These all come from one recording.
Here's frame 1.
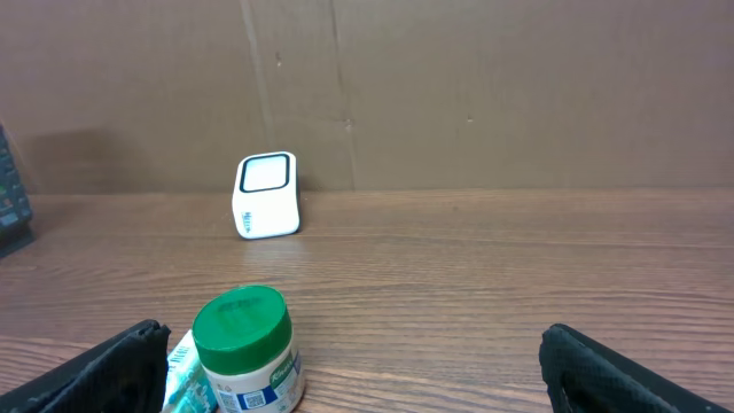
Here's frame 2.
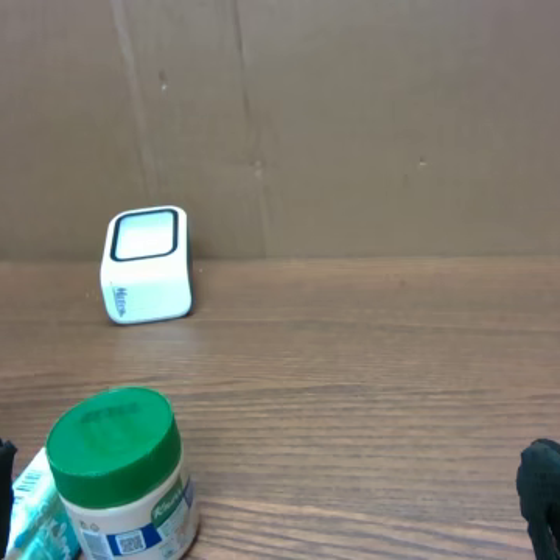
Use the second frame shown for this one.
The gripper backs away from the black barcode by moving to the right.
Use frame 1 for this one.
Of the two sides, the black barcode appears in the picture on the left.
